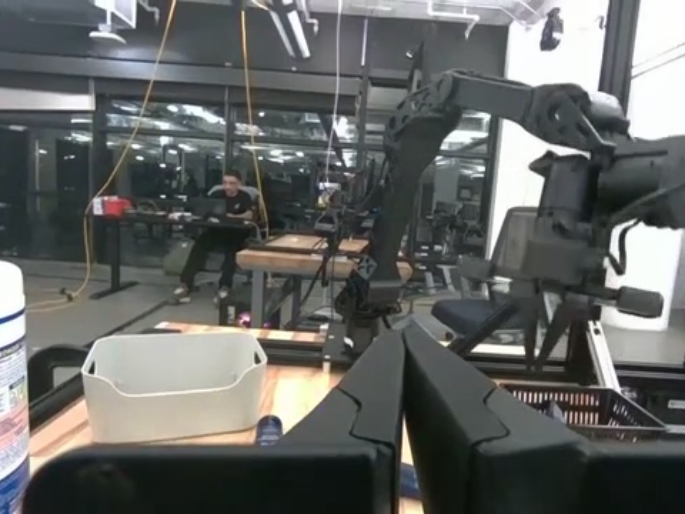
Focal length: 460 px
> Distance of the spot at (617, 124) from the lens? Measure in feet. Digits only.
1.4
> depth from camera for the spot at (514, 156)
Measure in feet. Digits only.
11.5
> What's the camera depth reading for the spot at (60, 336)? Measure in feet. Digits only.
9.4
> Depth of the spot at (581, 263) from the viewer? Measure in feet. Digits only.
1.3
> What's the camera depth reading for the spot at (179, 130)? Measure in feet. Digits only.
12.5
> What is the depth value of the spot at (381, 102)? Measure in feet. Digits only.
11.8
